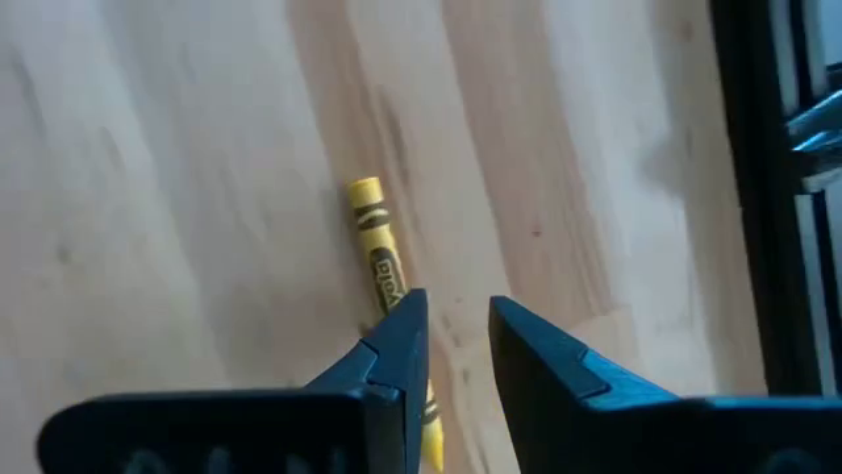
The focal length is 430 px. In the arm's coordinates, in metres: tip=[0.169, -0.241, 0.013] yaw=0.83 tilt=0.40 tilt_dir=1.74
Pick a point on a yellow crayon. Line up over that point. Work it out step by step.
Yellow crayon: at (383, 269)
Going straight down, the gripper lands at: (443, 294)
Error right in the image ≈ -0.019 m
Error up in the image ≈ 0.007 m
Image right, in the arm's axes = (cos(yaw), sin(yaw)) = (cos(0.83), sin(0.83)) = (0.675, 0.738)
Image up, in the arm's axes = (-sin(yaw), cos(yaw)) = (-0.738, 0.675)
Move = error right × image right + error up × image up = -0.019 × (0.675, 0.738) + 0.007 × (-0.738, 0.675) = (-0.018, -0.009) m
New position = tip + move = (0.169, -0.241) + (-0.018, -0.009) = (0.151, -0.250) m
Distance to move = √((-0.018)² + (-0.009)²) = 0.02012 m
Lined up already (within 0.02 m)? 0.02012 ≥ 0.02, so no
